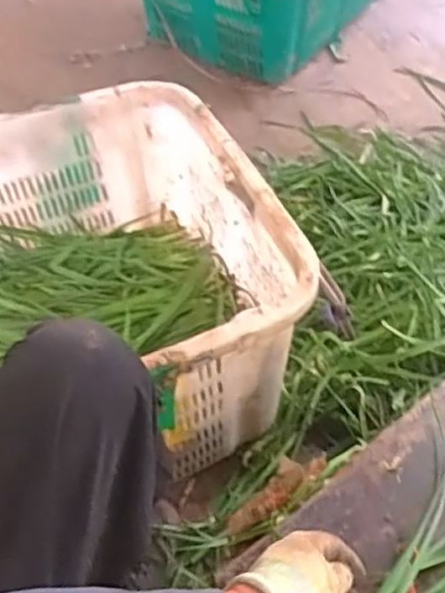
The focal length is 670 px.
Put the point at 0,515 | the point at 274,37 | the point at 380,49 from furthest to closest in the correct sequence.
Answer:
the point at 380,49 → the point at 274,37 → the point at 0,515

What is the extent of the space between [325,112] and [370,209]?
0.42 metres

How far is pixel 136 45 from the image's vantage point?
1.75 meters

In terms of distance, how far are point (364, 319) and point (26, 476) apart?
0.67 metres

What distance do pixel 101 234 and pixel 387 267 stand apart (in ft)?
1.52

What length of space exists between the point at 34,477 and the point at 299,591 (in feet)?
0.68

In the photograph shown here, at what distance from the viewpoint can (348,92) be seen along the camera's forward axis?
157.2 cm

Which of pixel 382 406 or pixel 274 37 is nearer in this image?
pixel 382 406

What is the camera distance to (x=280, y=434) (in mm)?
986

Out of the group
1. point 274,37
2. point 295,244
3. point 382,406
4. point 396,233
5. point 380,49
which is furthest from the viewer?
point 380,49

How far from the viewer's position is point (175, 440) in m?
0.83

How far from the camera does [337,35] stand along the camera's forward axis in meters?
1.80

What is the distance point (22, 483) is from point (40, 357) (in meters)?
0.08

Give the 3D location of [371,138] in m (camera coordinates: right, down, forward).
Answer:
(0.334, -0.354, 1.448)

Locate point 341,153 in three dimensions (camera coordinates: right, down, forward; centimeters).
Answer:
(25.9, -31.0, 141.0)

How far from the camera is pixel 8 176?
971 millimetres

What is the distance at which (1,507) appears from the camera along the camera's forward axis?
18.10 inches

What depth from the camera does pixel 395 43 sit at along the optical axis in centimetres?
174.1

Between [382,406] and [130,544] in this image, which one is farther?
[382,406]

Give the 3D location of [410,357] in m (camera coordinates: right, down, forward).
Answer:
(0.281, 0.090, 0.966)

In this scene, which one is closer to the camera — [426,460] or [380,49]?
[426,460]

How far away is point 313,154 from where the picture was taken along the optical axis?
1419 millimetres

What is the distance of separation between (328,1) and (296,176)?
0.56 meters
